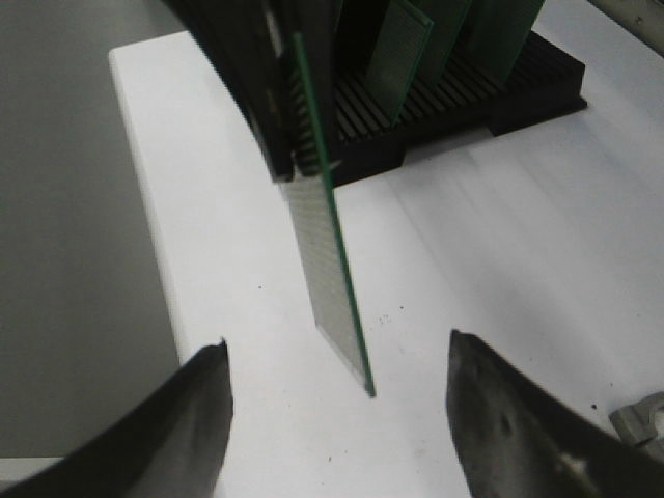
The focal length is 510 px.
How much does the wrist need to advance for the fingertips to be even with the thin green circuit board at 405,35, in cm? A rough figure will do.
The thin green circuit board at 405,35 is 30 cm ahead.
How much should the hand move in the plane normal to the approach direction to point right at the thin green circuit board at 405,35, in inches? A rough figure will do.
To line the gripper up with the thin green circuit board at 405,35 in its own frame, it should move 2 in to the right and 3 in up.
